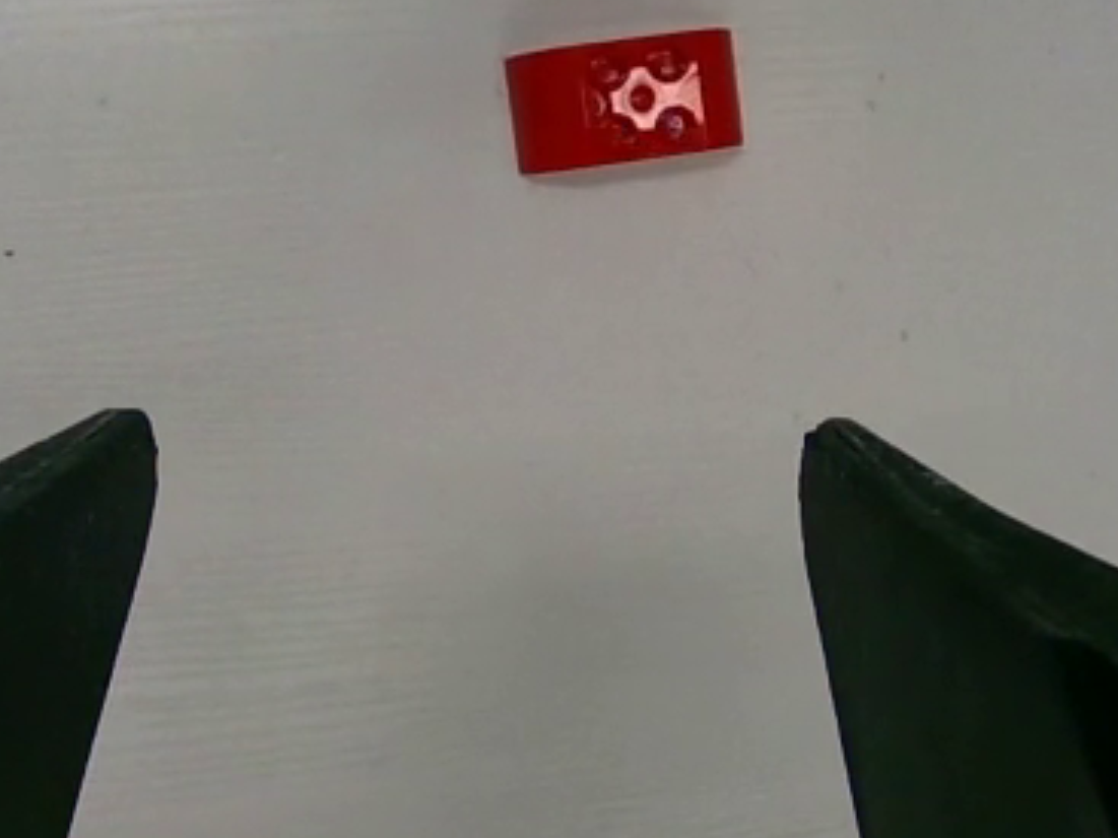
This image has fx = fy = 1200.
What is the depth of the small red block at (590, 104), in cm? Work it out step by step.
Physical size ≈ 5.9 cm
Edge pixels: (511, 115), (735, 86)
Size in pixels = √((735 - 511)² + (115 - 86)²) = 226 px
Distance = focal length · physical size / size in pixels = 1200 · 5.9 / 226 = 31.3 cm
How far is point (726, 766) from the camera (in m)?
0.350
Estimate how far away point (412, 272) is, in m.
0.320
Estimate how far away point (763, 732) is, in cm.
35.1
